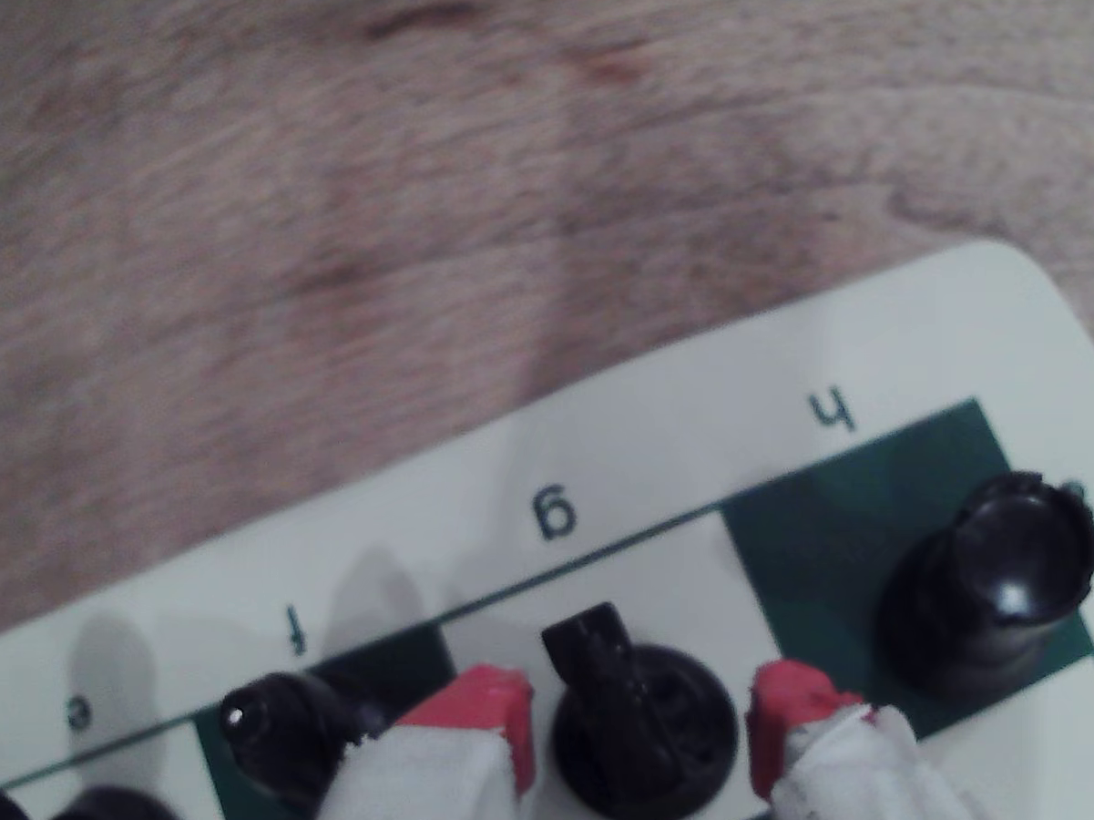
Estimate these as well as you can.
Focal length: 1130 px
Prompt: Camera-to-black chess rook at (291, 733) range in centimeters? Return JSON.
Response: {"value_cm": 9.9}

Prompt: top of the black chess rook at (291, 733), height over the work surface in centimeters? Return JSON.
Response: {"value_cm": 4.1}

